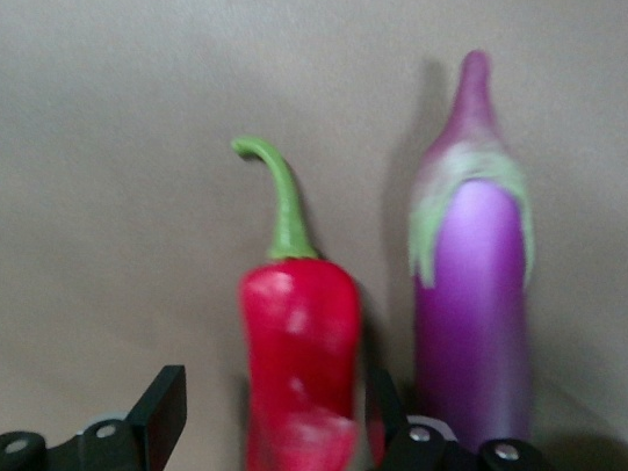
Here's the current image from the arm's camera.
Q1. Let me check the distance from the spot at (6, 4) to the red chili pepper at (296, 382). (in cm) Reply in plain English.
A1. Straight-line distance, the spot at (6, 4) to the red chili pepper at (296, 382): 17.6 centimeters.

Q2. what is distance of the red chili pepper at (296, 382) to the camera
(in cm) Answer in a sentence.
A2. Seen from the camera, the red chili pepper at (296, 382) lies at a depth of 13.2 centimeters.

Q3. Which of the spot at (310, 346) and the spot at (6, 4) is the camera farther from? Answer in a sentence.
A3. Seen from the camera, of the spot at (310, 346) and the spot at (6, 4) the further one is the spot at (6, 4).

Q4. Guess how far the spot at (273, 444) is from the lens. (in cm) Answer in a sentence.
A4. Relative to the camera, the spot at (273, 444) sits at a depth of 13.2 centimeters.

Q5. Judging from the image, how far is the spot at (416, 335) from the spot at (13, 66) (cm)? Answer in a sentence.
A5. Between the spot at (416, 335) and the spot at (13, 66), the distance is 18.1 centimeters.

Q6. What's the length of the vector from the spot at (273, 444) to the spot at (310, 346) (cm)? Answer in a sentence.
A6. The actual distance between the spot at (273, 444) and the spot at (310, 346) is close to 3.1 centimeters.

